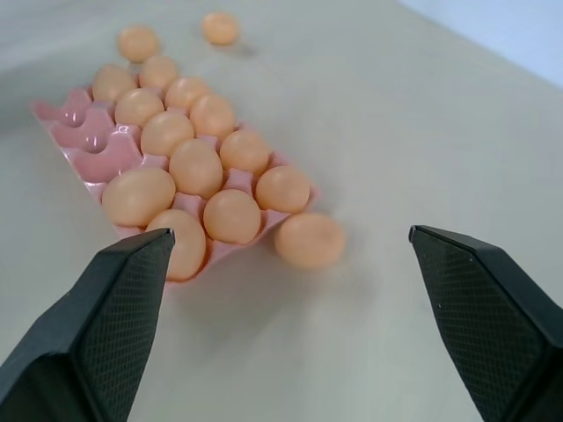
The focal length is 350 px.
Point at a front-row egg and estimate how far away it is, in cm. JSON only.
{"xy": [190, 245], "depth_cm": 22.1}
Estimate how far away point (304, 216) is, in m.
0.251
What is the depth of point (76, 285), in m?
0.066
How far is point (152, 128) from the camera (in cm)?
27.7
